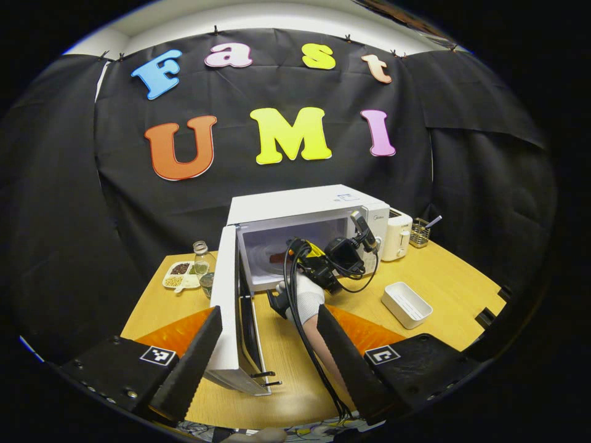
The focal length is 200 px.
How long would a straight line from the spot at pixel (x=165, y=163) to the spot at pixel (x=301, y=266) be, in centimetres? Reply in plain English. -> The segment joining the spot at pixel (x=165, y=163) and the spot at pixel (x=301, y=266) has a length of 69.1cm.
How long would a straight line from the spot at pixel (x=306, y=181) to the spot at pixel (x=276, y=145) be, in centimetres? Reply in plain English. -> The segment joining the spot at pixel (x=306, y=181) and the spot at pixel (x=276, y=145) has a length of 21.9cm.
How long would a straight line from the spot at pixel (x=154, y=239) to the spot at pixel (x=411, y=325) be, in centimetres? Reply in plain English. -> The segment joining the spot at pixel (x=154, y=239) and the spot at pixel (x=411, y=325) has a length of 96.0cm.
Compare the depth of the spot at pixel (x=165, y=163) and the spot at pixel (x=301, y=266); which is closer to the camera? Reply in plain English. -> Of the spot at pixel (x=165, y=163) and the spot at pixel (x=301, y=266), nearest the camera position is the spot at pixel (x=301, y=266).
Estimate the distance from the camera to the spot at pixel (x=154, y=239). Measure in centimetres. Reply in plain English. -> Measured from the camera, the spot at pixel (x=154, y=239) is 68.9cm away.
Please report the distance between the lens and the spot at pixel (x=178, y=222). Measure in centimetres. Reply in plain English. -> From where the picture was taken, the spot at pixel (x=178, y=222) is about 69.9cm away.
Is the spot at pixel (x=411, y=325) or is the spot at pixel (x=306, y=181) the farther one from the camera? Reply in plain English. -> Given the spot at pixel (x=411, y=325) and the spot at pixel (x=306, y=181), the farther one from the lens is the spot at pixel (x=306, y=181).
